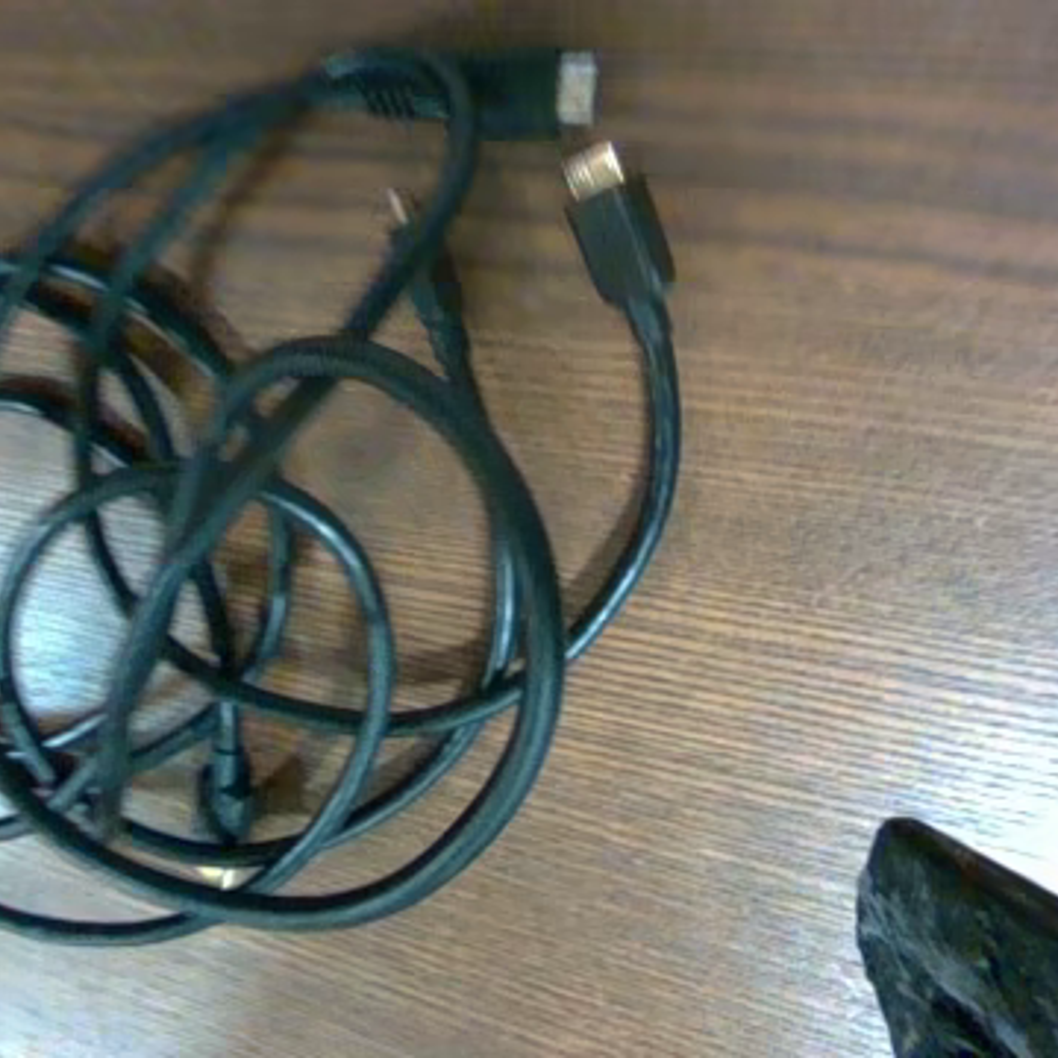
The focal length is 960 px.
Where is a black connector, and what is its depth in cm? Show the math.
Location: (612, 207)
Edges: (588, 151), (646, 302)
Size in pixels = √((646 - 588)² + (302 - 151)²) = 162 px
True size ≈ 3.1 cm
Distance from the camera = focal length × true size / size in pixels = 960 × 3.1 / 162 = 18.4 cm
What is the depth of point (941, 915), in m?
0.08
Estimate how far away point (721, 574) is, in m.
0.19
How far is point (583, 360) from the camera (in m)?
0.19
